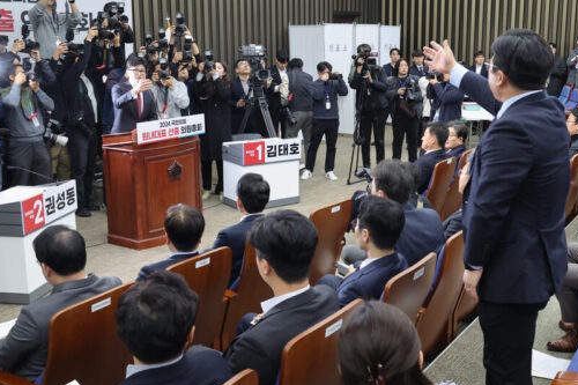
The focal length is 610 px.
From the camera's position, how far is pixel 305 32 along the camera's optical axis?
10.2m

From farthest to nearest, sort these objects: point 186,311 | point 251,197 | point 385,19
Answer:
point 385,19 > point 251,197 > point 186,311

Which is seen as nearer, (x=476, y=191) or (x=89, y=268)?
(x=476, y=191)

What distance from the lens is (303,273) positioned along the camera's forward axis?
1933 mm

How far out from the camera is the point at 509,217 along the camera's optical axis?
1.85 metres

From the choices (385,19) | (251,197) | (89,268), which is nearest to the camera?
(251,197)

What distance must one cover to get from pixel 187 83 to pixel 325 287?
192 inches

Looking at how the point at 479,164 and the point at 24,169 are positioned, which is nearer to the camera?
the point at 479,164

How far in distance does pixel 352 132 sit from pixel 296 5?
237 centimetres

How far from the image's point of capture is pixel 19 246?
366 centimetres

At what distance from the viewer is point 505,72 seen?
71.9 inches

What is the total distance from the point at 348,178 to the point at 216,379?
18.6 feet

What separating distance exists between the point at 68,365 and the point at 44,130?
11.5 ft

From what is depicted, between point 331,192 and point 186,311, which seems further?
point 331,192

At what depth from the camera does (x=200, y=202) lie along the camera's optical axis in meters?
5.33

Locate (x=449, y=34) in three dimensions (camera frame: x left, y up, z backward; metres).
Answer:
(-3.28, 3.24, -12.58)

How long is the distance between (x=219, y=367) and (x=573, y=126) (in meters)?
4.41

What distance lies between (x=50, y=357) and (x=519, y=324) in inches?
57.8

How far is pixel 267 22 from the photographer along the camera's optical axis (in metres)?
9.91

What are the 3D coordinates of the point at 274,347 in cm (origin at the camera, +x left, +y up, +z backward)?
(4, -43, -169)

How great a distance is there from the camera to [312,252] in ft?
6.45

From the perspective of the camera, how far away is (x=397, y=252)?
2.58 meters

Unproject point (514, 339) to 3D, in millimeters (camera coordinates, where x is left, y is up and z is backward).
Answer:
(-701, -456, -1909)
